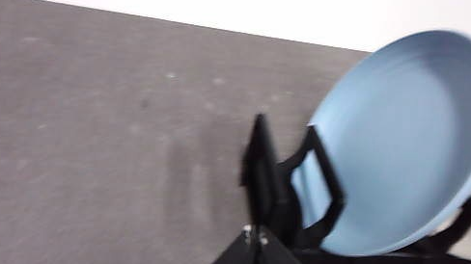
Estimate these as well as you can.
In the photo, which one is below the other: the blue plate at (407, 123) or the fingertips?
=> the fingertips
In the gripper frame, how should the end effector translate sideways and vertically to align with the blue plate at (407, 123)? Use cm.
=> 13.2 cm to the right, then 3.8 cm down
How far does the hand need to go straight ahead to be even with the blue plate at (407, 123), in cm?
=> roughly 25.1 cm
